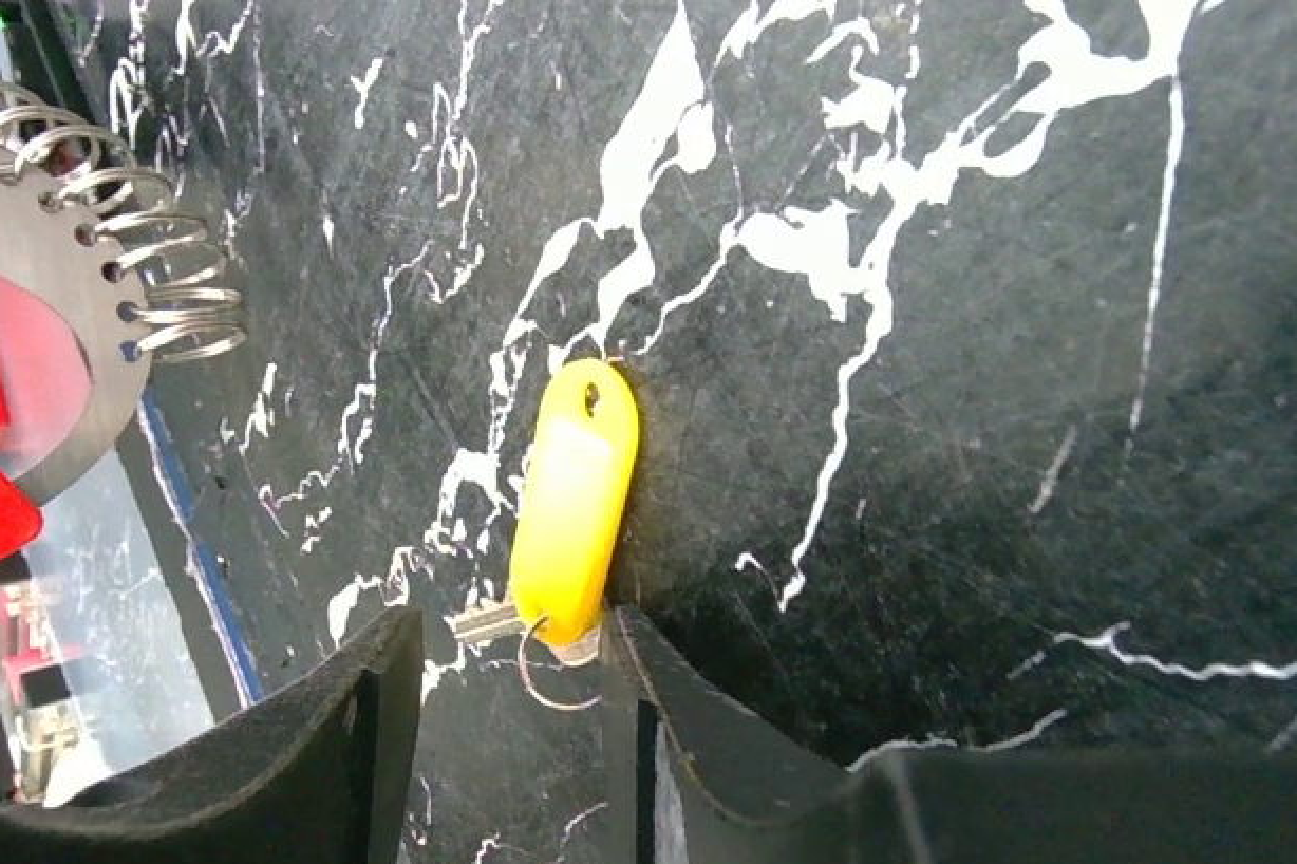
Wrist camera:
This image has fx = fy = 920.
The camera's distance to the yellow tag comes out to 14.4 cm.
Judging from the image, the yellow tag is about 4.8 cm long.
